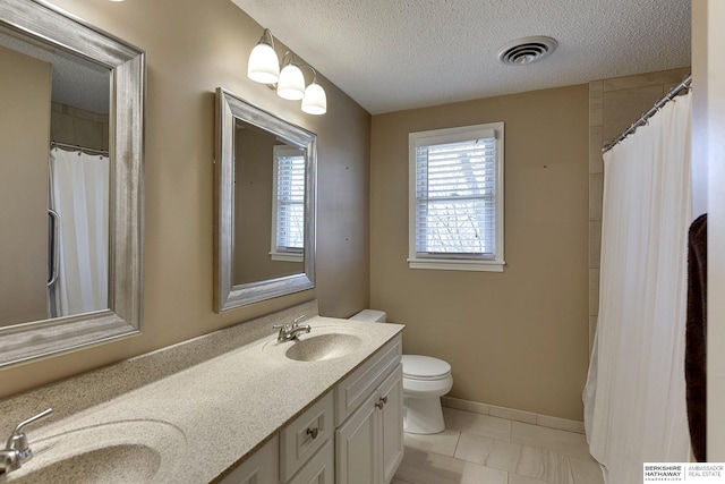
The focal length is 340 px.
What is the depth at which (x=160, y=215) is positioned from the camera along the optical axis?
47.5 inches

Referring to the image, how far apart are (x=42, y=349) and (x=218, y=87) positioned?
1.07 meters

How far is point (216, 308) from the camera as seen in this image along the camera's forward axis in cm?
141

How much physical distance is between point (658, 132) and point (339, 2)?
4.79 feet

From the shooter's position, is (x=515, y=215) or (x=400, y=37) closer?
(x=400, y=37)

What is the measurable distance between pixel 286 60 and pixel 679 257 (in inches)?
73.7

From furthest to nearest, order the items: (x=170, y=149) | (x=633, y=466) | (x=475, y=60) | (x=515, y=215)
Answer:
(x=515, y=215) > (x=475, y=60) > (x=633, y=466) > (x=170, y=149)

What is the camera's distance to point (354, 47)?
1867 mm

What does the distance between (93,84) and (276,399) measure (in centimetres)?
108

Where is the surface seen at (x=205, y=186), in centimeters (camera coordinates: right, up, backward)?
(-63, 22, -138)

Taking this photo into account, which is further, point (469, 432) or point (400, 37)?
point (469, 432)

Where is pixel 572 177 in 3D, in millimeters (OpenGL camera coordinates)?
(1405, 432, -2307)

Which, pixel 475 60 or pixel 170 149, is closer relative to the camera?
pixel 170 149

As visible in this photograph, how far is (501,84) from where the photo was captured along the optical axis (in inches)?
91.0

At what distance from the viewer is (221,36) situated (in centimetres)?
143

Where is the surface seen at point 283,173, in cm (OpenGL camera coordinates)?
(-42, 36, -185)

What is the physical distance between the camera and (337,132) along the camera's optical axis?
7.72ft

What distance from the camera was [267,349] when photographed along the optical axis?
4.89 ft

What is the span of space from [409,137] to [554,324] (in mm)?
1736

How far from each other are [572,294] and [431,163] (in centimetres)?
136

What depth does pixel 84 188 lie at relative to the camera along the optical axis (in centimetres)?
100

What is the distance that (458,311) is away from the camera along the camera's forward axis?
8.63 ft

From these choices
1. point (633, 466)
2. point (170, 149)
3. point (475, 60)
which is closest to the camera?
point (170, 149)
